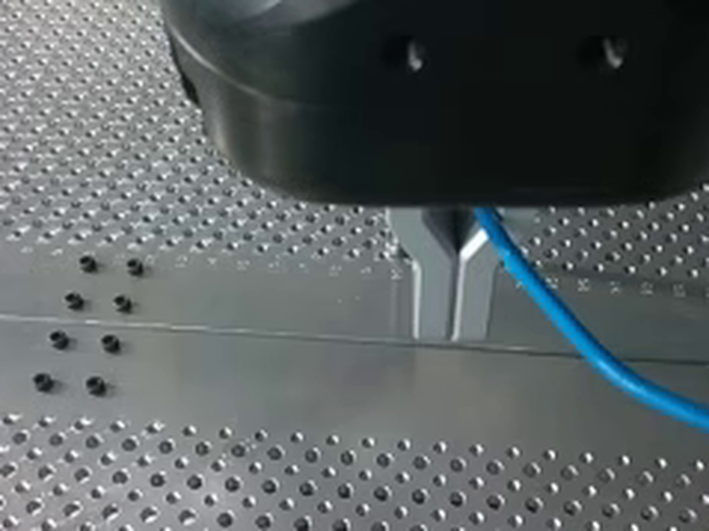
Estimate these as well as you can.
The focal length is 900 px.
Is the spot at (28, 182) located more distant from the camera compared to the spot at (102, 416)? yep
What's the distance from my viewpoint to the spot at (526, 304)? [inches] 22.1 inches
distance the spot at (28, 182) and the spot at (102, 416)
[inches] 8.2 inches
How far is the spot at (102, 404) from me, looking through this camera? [inches] 20.3 inches
Estimate how far the spot at (108, 218) lies from the spot at (102, 404) in the physical scene. [inches] 5.9 inches
What is the distance between the camera and the spot at (54, 301)? [inches] 22.2 inches
